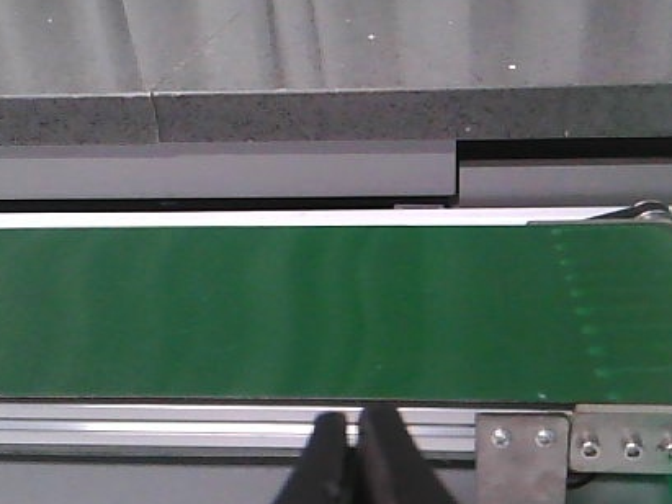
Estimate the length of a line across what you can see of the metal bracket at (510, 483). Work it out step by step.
Physical size: about 3.3 cm
Opposite edges: (478, 483), (564, 483)
Size in pixels = 564 - 478 = 86 px
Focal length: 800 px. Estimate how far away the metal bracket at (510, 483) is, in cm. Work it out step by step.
Distance from the camera = focal length * physical size / size in pixels = 800 * 3.3 / 86 = 30.7 cm
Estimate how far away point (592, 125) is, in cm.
56.9
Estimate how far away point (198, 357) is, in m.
0.340
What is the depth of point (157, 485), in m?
0.382
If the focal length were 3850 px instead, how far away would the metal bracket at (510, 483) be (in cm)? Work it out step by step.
Distance from the camera = focal length * physical size / size in pixels = 3850 * 3.3 / 86 = 147.7 cm
